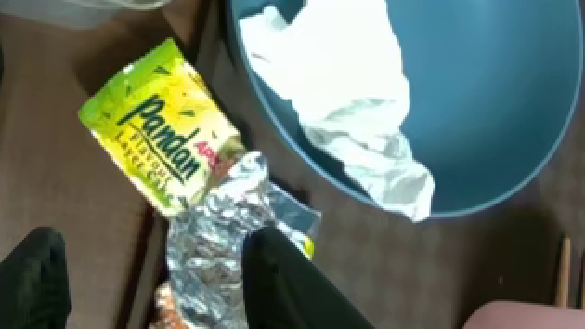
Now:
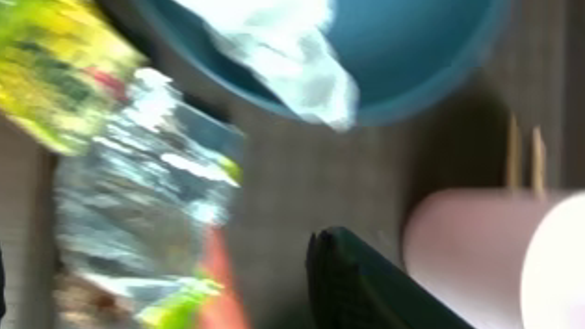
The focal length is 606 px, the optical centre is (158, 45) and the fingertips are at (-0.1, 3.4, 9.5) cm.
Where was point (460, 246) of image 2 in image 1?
out of view
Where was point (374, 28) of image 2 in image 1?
[446, 134]
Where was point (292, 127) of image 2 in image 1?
[360, 213]
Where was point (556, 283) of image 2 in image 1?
out of view
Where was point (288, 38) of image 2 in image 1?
[369, 131]
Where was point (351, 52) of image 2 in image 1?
[426, 153]
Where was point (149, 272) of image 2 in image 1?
out of view
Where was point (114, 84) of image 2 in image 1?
[219, 160]
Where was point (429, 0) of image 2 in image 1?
[498, 115]
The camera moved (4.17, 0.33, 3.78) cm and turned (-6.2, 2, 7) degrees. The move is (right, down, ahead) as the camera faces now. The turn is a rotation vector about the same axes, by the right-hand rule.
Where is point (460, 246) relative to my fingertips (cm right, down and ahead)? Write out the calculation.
Same point in image 1: out of view, so can't triangulate
Estimated depth ≈ 26.5 cm
Right of the camera = (x - centre x) × depth / focal length = (460 - 158) × 26.5 / 606 = 13.2 cm
Down from the camera = (y - centre y) × depth / focal length = (246 - 45) × 26.5 / 606 = 8.8 cm
From the fingertips = (right, down, depth) - fingertips = (13.2, 8.8, 26.5) - (-0.1, 3.4, 9.5) = (13.3, 5.4, 17.0) cm
If I closed now, would that point be between the fingertips? no
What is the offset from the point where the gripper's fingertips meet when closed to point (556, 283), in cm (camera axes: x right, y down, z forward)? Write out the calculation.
Same point in image 1: out of view, so can't triangulate
Estimated depth ≈ 25.1 cm
Right of the camera ≈ 16.7 cm
Down from the camera ≈ 10.0 cm
From the fingertips = (right, down, depth) - fingertips = (16.7, 10.0, 25.1) - (-0.1, 3.4, 9.5) = (16.8, 6.6, 15.6) cm
If I closed now, would that point be between the fingertips? no
